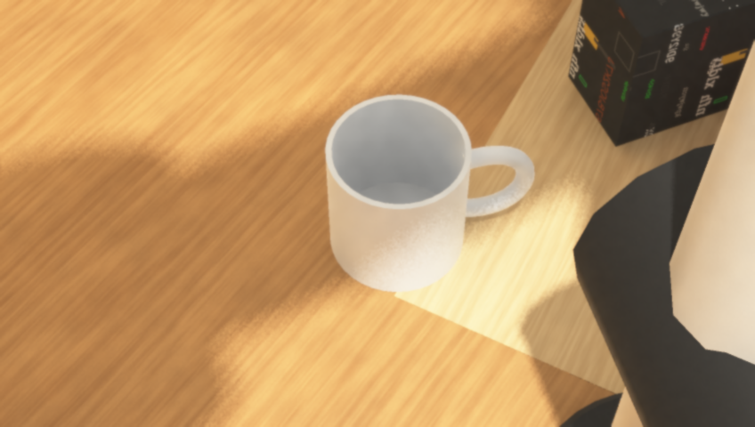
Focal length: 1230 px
What distance separates pixel column 731, row 361 from the camera, in inches? Use a full sentence. Answer: The camera's distance to pixel column 731, row 361 comes out to 15.0 inches.
Of the two, pixel column 629, row 398 and pixel column 669, row 52, which one is farther back? Answer in a sentence. Answer: From the camera's viewpoint, the farther of pixel column 629, row 398 and pixel column 669, row 52 is pixel column 669, row 52.
I want to know how far the mug near column 407, row 170 is from the camera. Give it in inches. Answer in a sentence. Answer: By my estimate, the mug near column 407, row 170 is 27.2 inches from the camera.
How far is pixel column 583, row 62 to pixel column 731, row 361, in inches? Reply in plain English. Answer: Straight-line distance, pixel column 583, row 62 to pixel column 731, row 361: 14.6 inches.
What's the distance to pixel column 603, row 190 from the camera position, in inches? Tell me briefly. Answer: The scene depth at pixel column 603, row 190 is 27.7 inches.
Can you see whether pixel column 583, row 62 or pixel column 367, row 208 is farther from the camera? Answer in a sentence. Answer: As for pixel column 583, row 62 and pixel column 367, row 208, the farther away is pixel column 583, row 62.
